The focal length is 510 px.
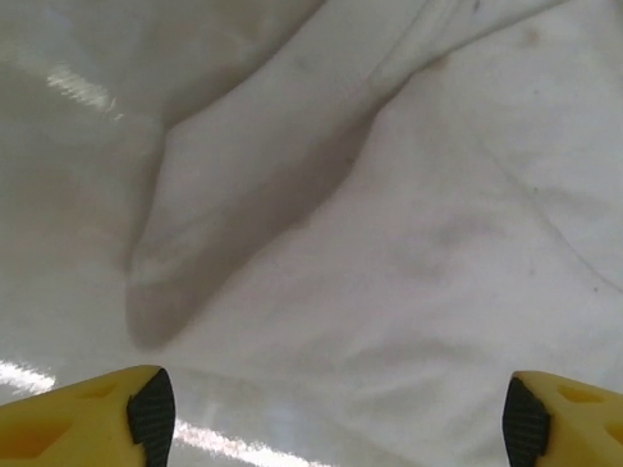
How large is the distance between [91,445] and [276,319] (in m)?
0.08

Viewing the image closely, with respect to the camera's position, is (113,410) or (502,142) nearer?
(113,410)

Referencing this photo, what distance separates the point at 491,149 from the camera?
0.15 metres

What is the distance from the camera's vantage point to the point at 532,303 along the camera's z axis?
16.9 centimetres

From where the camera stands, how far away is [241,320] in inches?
5.73

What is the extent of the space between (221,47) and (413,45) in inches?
2.06

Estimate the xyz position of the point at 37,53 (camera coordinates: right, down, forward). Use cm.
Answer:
(-6.3, -4.2, 11.7)

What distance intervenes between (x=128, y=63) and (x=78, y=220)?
0.134 ft

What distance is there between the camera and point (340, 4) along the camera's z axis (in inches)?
5.06

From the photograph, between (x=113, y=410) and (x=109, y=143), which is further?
(x=109, y=143)

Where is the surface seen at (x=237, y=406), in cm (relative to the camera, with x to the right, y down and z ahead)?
(-2.2, 5.1, 15.2)

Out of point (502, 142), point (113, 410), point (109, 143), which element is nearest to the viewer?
point (113, 410)

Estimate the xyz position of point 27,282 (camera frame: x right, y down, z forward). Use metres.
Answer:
(-0.071, 0.012, 0.129)

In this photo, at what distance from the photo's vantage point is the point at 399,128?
0.14m

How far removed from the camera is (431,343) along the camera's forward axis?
0.16m

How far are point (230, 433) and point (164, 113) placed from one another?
95 millimetres

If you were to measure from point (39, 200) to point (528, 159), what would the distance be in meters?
0.14

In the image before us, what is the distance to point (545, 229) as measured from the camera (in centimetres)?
16.2

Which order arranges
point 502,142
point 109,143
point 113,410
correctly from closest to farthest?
point 113,410, point 109,143, point 502,142

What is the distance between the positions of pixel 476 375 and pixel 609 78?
107 millimetres

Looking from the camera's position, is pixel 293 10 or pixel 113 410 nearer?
pixel 113 410

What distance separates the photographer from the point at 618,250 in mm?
172

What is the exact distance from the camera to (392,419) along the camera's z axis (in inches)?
6.56
